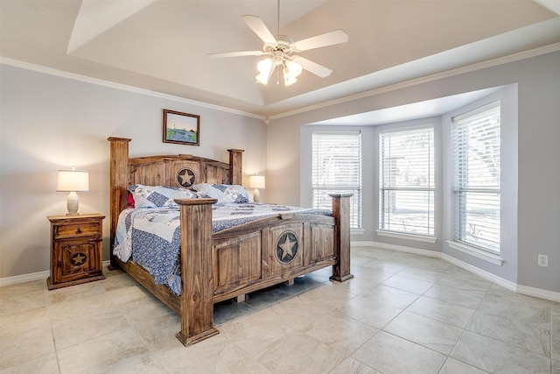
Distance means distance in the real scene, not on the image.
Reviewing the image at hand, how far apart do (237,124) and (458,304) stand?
169 inches

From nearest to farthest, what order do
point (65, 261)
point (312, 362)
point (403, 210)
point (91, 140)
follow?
point (312, 362)
point (65, 261)
point (91, 140)
point (403, 210)

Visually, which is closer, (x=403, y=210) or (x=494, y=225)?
(x=494, y=225)

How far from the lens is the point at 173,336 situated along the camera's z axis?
2055mm

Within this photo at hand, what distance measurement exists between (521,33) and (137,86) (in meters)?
4.47

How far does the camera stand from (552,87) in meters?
2.69

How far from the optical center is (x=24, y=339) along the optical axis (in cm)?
202

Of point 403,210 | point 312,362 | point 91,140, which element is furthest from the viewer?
point 403,210

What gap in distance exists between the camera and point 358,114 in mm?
4301

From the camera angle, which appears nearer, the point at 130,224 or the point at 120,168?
the point at 130,224

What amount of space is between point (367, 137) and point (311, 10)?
2.42 metres

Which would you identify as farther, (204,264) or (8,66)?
(8,66)

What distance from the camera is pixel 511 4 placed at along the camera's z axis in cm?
234

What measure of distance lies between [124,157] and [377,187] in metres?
4.15

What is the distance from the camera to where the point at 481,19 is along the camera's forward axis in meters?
2.50

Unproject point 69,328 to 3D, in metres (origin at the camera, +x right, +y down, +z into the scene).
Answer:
(-1.68, 1.12, 2.18)

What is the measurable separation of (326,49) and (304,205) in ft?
8.70

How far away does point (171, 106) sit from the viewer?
4.34 m

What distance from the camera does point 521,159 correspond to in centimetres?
288

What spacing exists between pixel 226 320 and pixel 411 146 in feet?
13.1

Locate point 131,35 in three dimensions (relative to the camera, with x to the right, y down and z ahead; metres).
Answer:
(-1.71, -1.74, 3.14)

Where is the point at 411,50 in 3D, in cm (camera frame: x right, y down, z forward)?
(145, -150, 300)

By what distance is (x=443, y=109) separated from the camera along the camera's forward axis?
3928 millimetres
